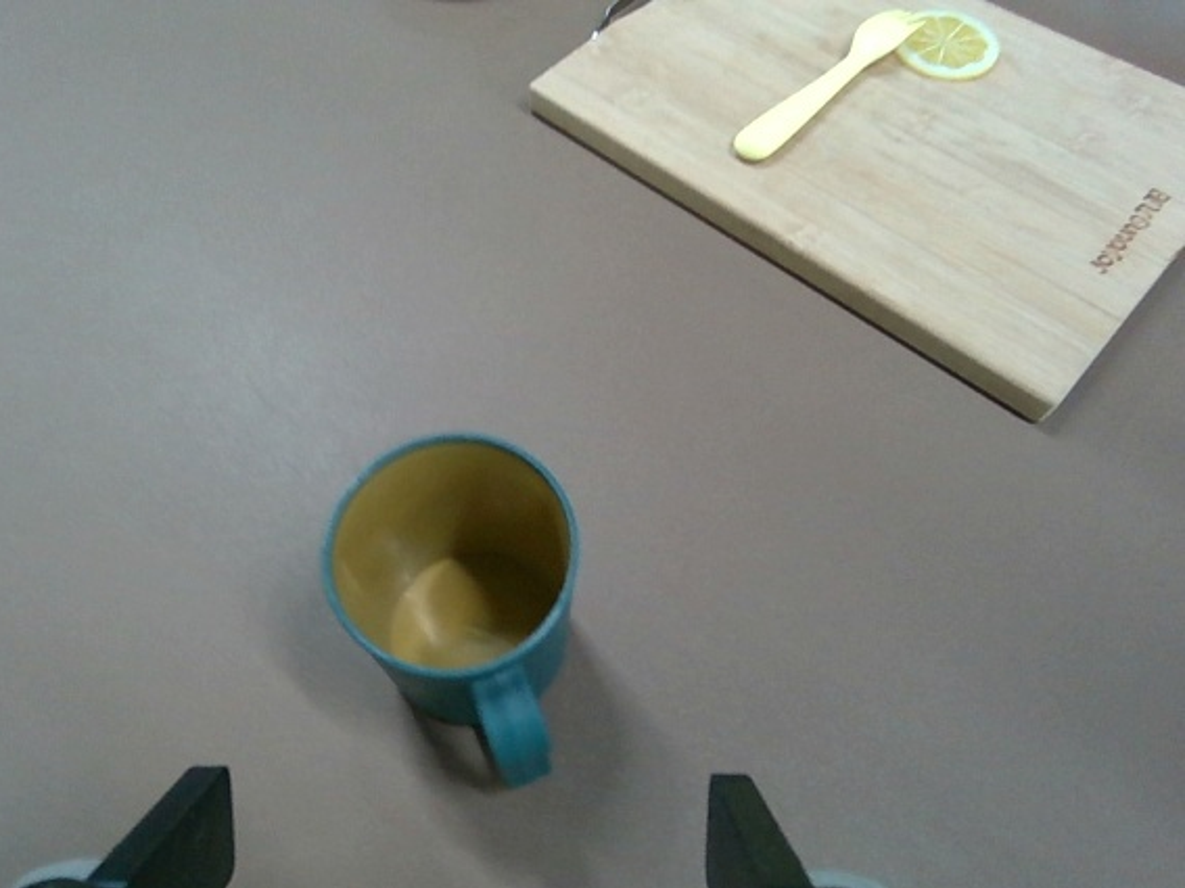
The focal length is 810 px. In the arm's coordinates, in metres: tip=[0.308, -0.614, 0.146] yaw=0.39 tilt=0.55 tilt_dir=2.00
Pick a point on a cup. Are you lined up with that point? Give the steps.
Cup: at (448, 558)
Spot straight below the gripper: (510, 859)
Error right in the picture ≈ -0.026 m
Error up in the picture ≈ 0.122 m
Picture right, in the arm's axes = (cos(yaw), sin(yaw)) = (cos(0.39), sin(0.39)) = (0.925, 0.380)
Picture up, in the arm's axes = (-sin(yaw), cos(yaw)) = (-0.380, 0.925)
Move = error right × picture right + error up × picture up = -0.026 × (0.925, 0.380) + 0.122 × (-0.380, 0.925) = (-0.070, 0.103) m
Goal = tip + move = (0.308, -0.614) + (-0.070, 0.103) = (0.238, -0.511) m
Distance to move = √((-0.070)² + 0.103²) = 0.125 m
Lined up (within 0.02 m)? 0.125 ≥ 0.02, so no
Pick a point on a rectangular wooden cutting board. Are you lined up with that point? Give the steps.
Rectangular wooden cutting board: at (991, 218)
Spot straight below the gripper: (510, 859)
Error right in the picture ≈ 0.252 m
Error up in the picture ≈ 0.297 m
Picture right, in the arm's axes = (cos(yaw), sin(yaw)) = (cos(0.39), sin(0.39)) = (0.925, 0.380)
Picture up, in the arm's axes = (-sin(yaw), cos(yaw)) = (-0.380, 0.925)
Move = error right × picture right + error up × picture up = 0.252 × (0.925, 0.380) + 0.297 × (-0.380, 0.925) = (0.120, 0.370) m
Goal = tip + move = (0.308, -0.614) + (0.120, 0.370) = (0.428, -0.244) m
Distance to move = √(0.120² + 0.370²) = 0.389 m
Lined up (within 0.02 m)? 0.389 ≥ 0.02, so no
